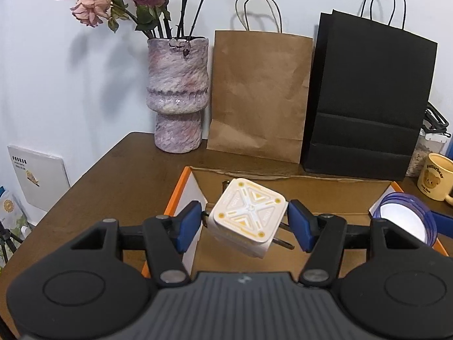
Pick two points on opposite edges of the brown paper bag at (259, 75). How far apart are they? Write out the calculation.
Actual size ≈ 20.6 cm
Edge pixels: (212, 71), (308, 81)
Size in pixels = √((308 - 212)² + (81 - 71)²) = 97 px
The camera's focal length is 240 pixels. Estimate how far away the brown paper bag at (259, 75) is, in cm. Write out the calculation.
Distance = focal length · actual size / size in pixels = 240 · 20.6 / 97 = 51.0 cm
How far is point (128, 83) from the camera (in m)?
0.574
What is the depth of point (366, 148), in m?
0.471
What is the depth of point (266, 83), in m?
0.487
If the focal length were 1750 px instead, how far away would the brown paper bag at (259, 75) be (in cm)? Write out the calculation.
Distance = focal length · actual size / size in pixels = 1750 · 20.6 / 97 = 371.6 cm
